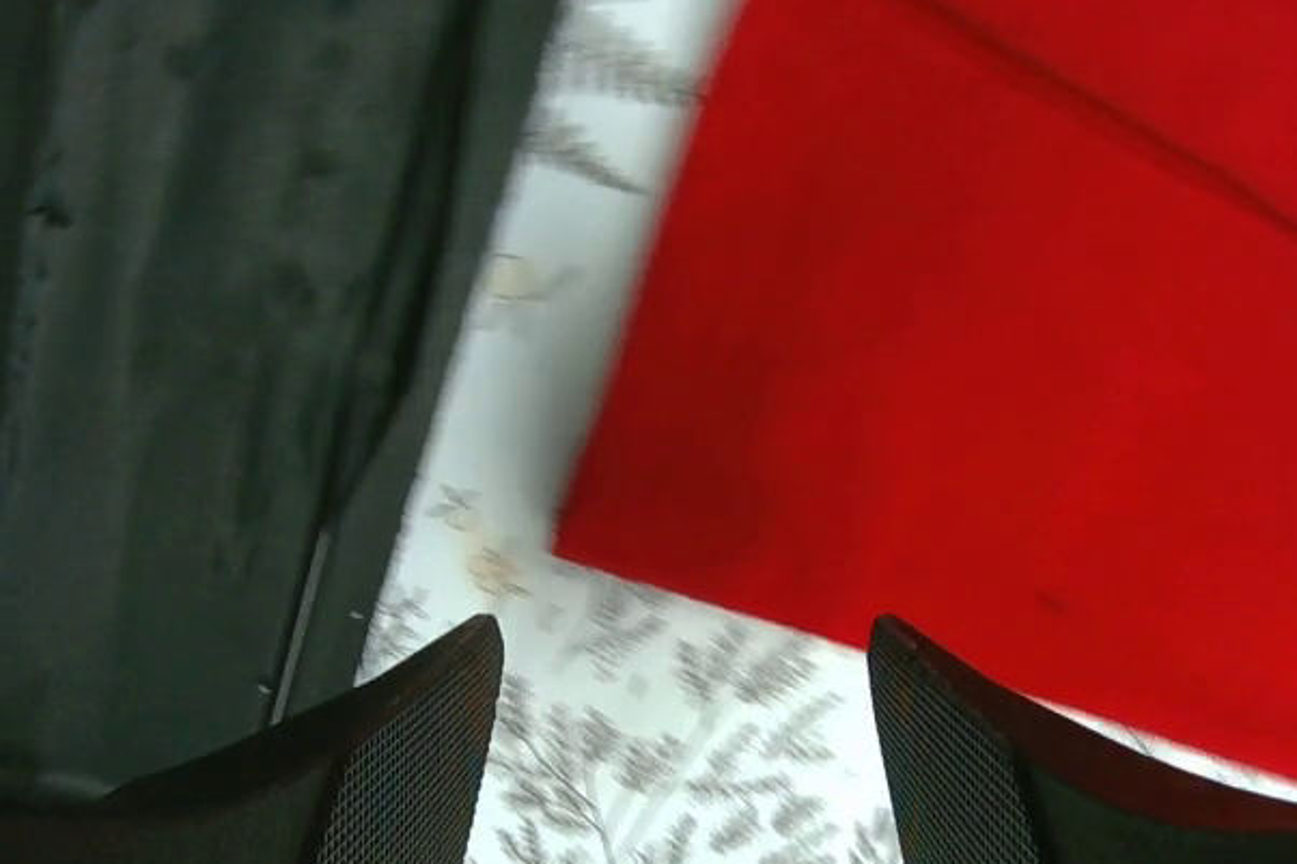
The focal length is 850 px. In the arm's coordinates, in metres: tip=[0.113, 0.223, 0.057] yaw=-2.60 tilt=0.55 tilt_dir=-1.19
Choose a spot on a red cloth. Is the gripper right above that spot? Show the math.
Red cloth: at (1002, 352)
Going straight down, the gripper lands at: (666, 553)
Offset right in the picture ≈ 0.071 m
Offset up in the picture ≈ 0.044 m
Picture right, in the arm's axes = (cos(yaw), sin(yaw)) = (cos(-2.60), sin(-2.60)) = (-0.857, -0.516)
Picture up, in the arm's axes = (-sin(yaw), cos(yaw)) = (0.516, -0.857)
Move = offset right × picture right + offset up × picture up = 0.071 × (-0.857, -0.516) + 0.044 × (0.516, -0.857) = (-0.038, -0.074) m
Goal = tip + move = (0.113, 0.223) + (-0.038, -0.074) = (0.075, 0.149) m
Length of the move = √((-0.038)² + (-0.074)²) = 0.083 m
Lined up (within 0.02 m)? 0.083 ≥ 0.02, so no
